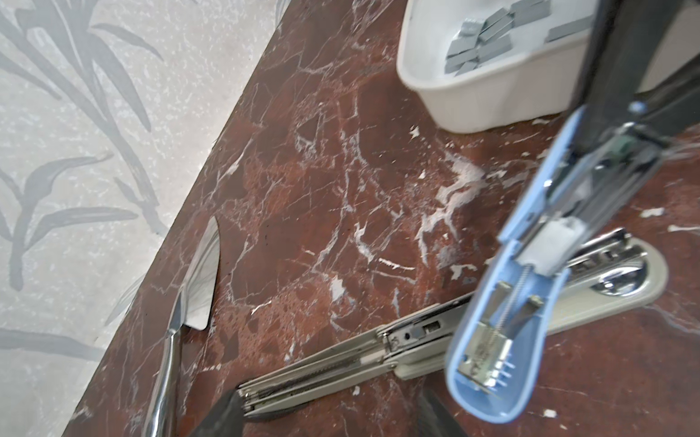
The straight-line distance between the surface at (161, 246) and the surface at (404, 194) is 41.7 centimetres.
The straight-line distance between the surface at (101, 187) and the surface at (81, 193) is 2.7 centimetres.
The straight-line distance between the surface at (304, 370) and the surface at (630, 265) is 19.6 centimetres.
